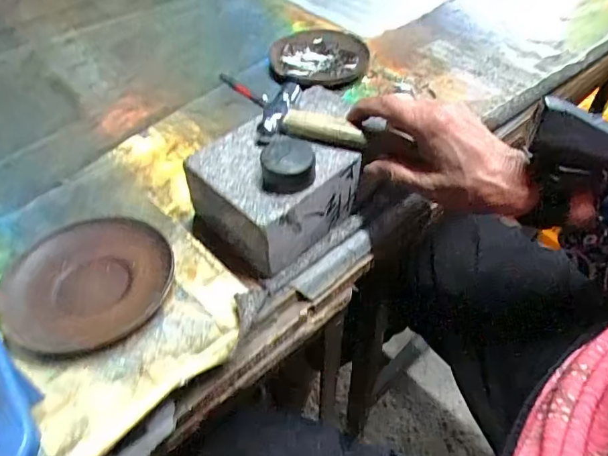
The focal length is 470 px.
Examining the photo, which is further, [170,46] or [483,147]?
[170,46]

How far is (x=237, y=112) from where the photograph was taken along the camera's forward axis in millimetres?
499

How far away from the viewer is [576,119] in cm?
27.3

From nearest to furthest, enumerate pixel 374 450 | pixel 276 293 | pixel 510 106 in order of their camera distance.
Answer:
1. pixel 276 293
2. pixel 510 106
3. pixel 374 450

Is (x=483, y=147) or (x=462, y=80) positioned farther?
(x=462, y=80)

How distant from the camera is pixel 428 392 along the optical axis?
86.2 cm

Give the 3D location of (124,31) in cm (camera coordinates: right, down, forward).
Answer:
(-22.2, -24.4, 60.7)

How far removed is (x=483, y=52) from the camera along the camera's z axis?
0.593 meters

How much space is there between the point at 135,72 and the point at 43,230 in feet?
0.768

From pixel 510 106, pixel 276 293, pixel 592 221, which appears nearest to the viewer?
pixel 592 221

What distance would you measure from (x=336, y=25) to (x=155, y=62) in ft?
0.736

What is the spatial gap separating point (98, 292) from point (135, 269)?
0.029 m

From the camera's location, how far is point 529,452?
0.819 feet

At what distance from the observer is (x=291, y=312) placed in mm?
358

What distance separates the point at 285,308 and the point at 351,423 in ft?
1.826

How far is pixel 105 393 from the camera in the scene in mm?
310

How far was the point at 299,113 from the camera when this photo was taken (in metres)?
0.365

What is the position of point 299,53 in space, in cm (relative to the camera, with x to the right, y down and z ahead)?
(-0.4, -20.7, 56.4)

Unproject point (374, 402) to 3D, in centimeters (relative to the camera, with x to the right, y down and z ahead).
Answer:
(12.7, 31.3, 84.3)

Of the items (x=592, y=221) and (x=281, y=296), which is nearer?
(x=592, y=221)

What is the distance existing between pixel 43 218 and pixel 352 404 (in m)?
0.610

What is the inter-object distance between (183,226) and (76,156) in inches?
6.04

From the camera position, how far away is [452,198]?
322mm
